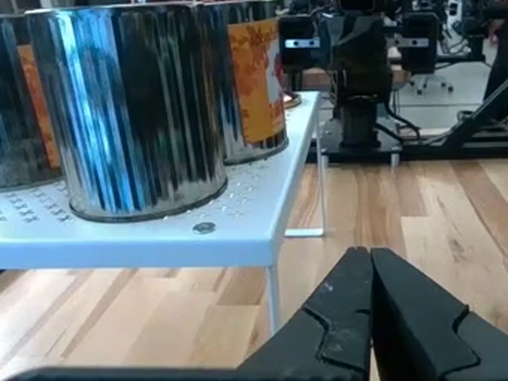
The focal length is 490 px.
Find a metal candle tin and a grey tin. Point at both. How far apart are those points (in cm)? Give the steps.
Metal candle tin: pixel (121, 64), depth ≈ 19.8 cm
Grey tin: pixel (224, 14), depth ≈ 24.8 cm
Offset across the image ≈ 5.1 cm
Depth offset = 24.8 - 19.8 = 5.0 cm
Straight-line distance = √(offset across the image² + depth offset²) = √(5.1² + 5.0²) = 7.1 cm
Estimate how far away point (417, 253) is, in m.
0.457
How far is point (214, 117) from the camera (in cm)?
23.7
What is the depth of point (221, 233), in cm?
19.9
